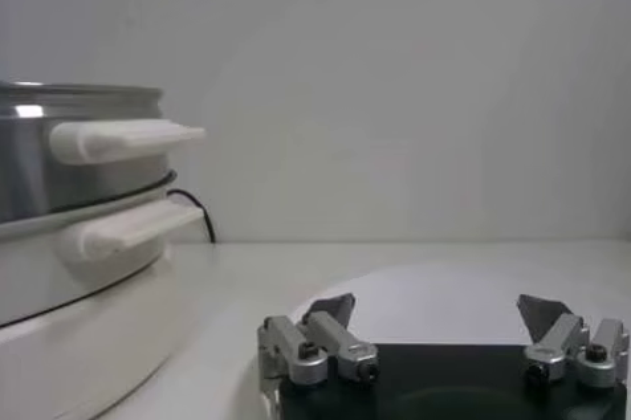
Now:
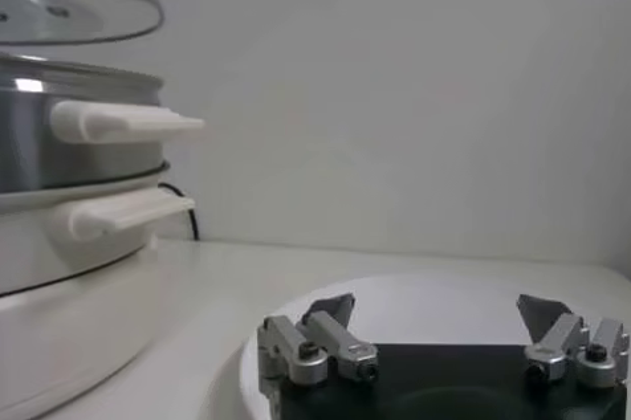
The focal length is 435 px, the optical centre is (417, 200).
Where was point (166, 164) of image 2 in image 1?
[173, 174]
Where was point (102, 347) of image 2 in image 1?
[126, 360]
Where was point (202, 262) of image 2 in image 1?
[219, 265]
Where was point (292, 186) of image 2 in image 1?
[301, 182]
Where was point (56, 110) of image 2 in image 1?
[54, 134]
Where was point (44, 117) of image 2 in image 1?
[44, 142]
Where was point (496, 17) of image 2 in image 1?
out of view
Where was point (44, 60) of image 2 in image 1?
[40, 84]
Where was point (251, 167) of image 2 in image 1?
[259, 167]
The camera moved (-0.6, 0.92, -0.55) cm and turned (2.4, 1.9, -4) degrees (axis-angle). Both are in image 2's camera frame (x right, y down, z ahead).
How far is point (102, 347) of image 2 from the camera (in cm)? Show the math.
Match in image 1: (126, 360)
Lens distortion: small
Corrected for the turn = (126, 360) rotated by (-2.4, -1.9, 4) degrees = (88, 363)
Parallax in y = 363 - 347 = 16 px
Pixels from centre = 363 - 200 = 163 px
Depth = (focal length * move down - pixels from centre * move ahead) / parallax = (435 * 0.92 - 163 * (-0.55)) / 16 = (400.2 - (-89.65)) / 16 = 489.85 / 16 = 30.6 cm
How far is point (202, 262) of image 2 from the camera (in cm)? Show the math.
Match in image 1: (219, 265)
Lens distortion: small
Corrected for the turn = (219, 265) rotated by (-2.4, -1.9, 4) degrees = (195, 270)
Parallax in y = 270 - 262 = 8 px, too small to triangulate
Estimated depth ≈ 56.7 cm
